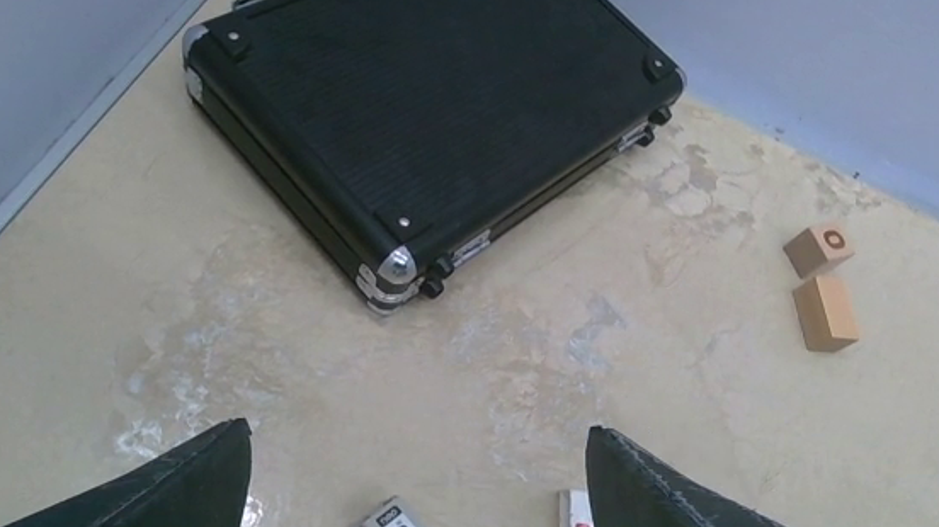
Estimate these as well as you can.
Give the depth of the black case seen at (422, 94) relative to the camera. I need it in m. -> Roughly 0.411 metres
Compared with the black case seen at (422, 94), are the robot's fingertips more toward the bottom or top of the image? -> Bottom
